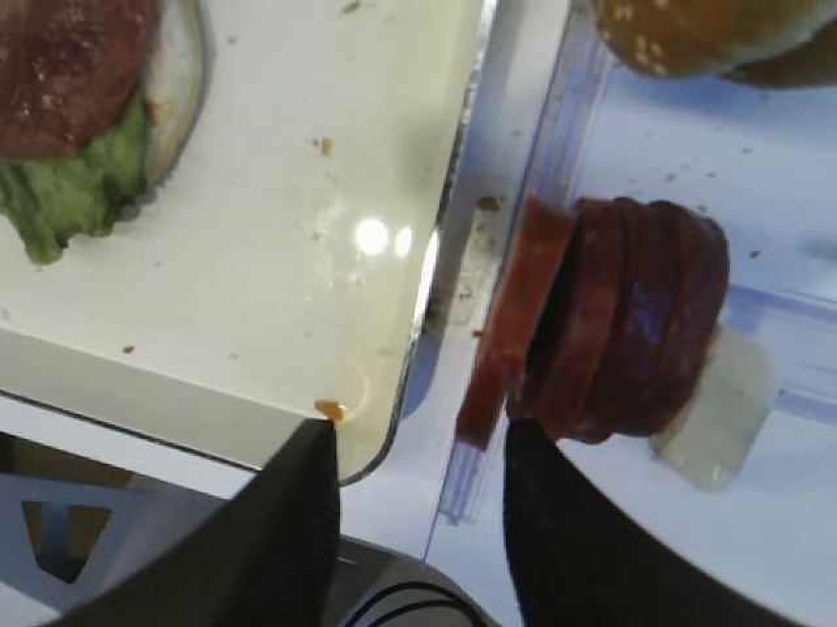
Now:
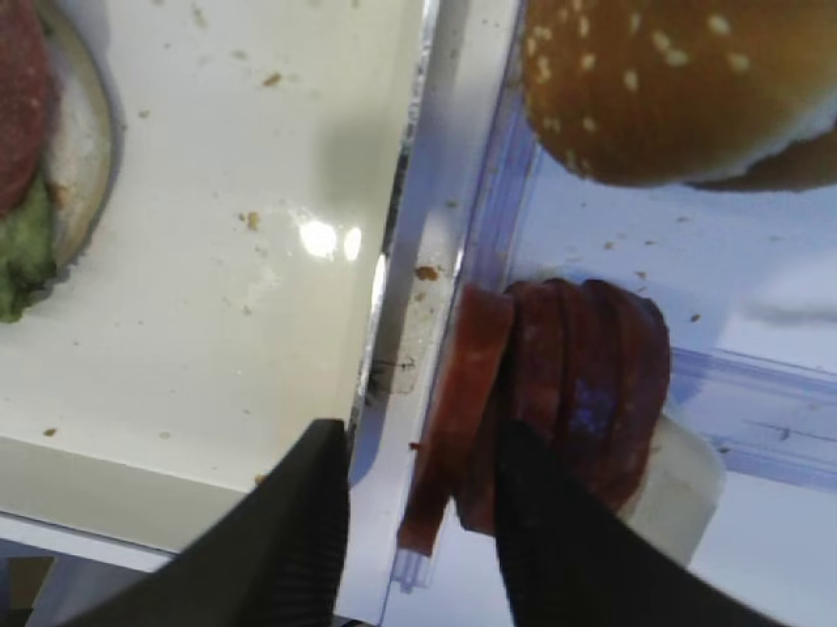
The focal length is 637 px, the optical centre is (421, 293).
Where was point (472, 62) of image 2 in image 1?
out of view
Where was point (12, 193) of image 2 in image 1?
[112, 107]
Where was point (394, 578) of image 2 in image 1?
[441, 510]
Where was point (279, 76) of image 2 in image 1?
[358, 4]
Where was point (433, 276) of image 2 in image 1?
[495, 207]
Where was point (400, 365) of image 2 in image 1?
[458, 295]
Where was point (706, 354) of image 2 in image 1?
[766, 293]
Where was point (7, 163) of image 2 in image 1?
[110, 78]
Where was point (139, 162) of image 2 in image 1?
[225, 88]
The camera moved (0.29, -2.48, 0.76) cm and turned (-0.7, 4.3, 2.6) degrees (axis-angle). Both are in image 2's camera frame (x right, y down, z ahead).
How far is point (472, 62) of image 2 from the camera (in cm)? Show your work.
In image 1: out of view, so can't triangulate
Estimated depth ≈ 16.9 cm
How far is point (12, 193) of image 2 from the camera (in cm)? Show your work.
In image 1: (112, 107)
Lens distortion: small
Corrected for the turn = (112, 107) rotated by (0.7, -4.3, -2.6) degrees = (40, 107)
Shift in y = 107 - 193 = -86 px
Pixels from centre = 107 - 293 = -186 px
Depth = (focal length · move down - pixels from centre · move ahead) / shift = (637 · (-2.48) - (-186) · 0.76) / (-86) = (-1579.76 - (-141.36)) / (-86) = -1438.4 / (-86) = 16.7 cm
